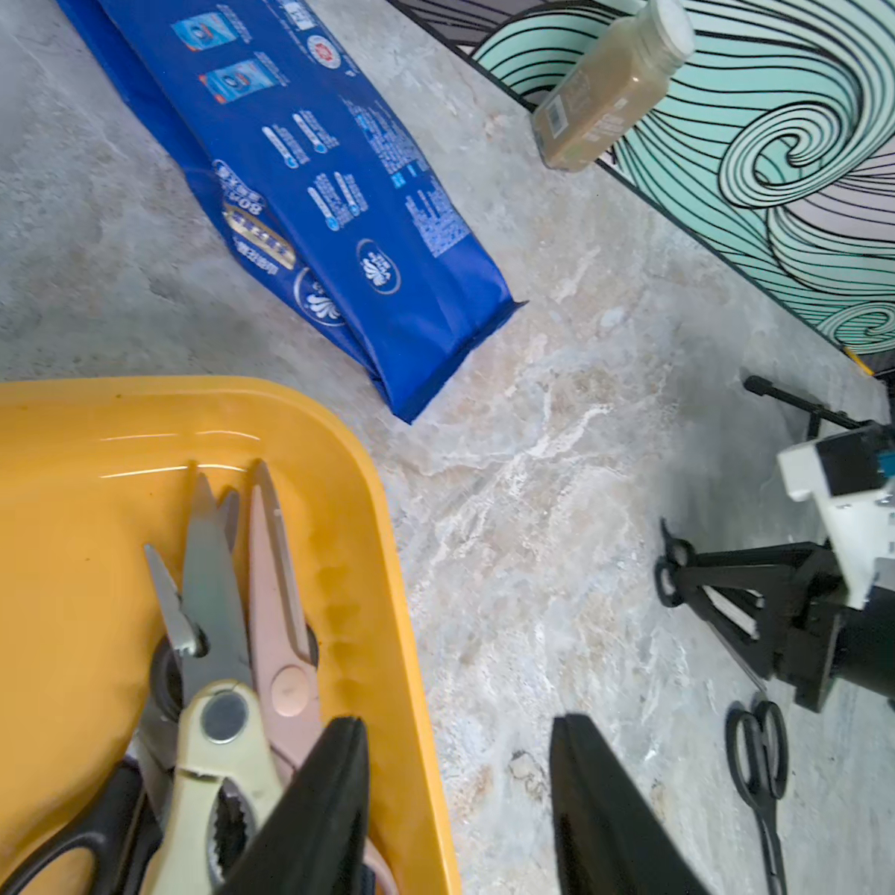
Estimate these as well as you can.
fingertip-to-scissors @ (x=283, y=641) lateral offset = Left by 7.1 cm
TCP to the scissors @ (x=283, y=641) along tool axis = 8.6 cm
